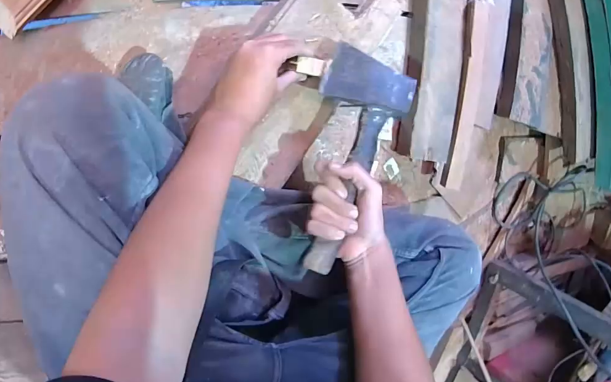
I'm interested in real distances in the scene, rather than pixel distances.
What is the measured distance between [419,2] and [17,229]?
643 mm

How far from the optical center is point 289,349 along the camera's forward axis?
399 mm

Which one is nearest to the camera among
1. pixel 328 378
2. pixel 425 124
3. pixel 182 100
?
pixel 328 378

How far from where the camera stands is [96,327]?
187 mm

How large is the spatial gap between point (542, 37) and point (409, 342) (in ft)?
2.189

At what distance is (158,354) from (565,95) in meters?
0.867

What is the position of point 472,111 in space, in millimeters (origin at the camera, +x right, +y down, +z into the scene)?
(295, -134, 607)

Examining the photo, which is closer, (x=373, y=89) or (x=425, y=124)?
(x=373, y=89)

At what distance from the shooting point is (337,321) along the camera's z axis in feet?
1.657

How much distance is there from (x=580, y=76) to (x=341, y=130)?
56.5 centimetres

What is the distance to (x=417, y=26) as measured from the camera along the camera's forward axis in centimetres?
57.7

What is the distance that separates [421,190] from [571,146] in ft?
1.310

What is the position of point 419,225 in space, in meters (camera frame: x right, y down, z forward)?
(0.159, 0.048, 0.509)

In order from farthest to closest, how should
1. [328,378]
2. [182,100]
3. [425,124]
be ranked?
[425,124] → [182,100] → [328,378]

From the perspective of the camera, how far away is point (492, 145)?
0.756 m

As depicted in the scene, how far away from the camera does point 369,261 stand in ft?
1.352

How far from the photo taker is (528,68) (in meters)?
0.645

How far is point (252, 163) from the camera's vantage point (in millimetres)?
474

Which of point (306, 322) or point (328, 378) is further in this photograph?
point (306, 322)

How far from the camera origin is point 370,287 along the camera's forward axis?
0.399m

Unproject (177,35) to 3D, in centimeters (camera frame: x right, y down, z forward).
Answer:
(-16.2, -20.2, 44.0)

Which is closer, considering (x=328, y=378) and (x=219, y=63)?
(x=328, y=378)

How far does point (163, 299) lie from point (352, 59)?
35.0cm
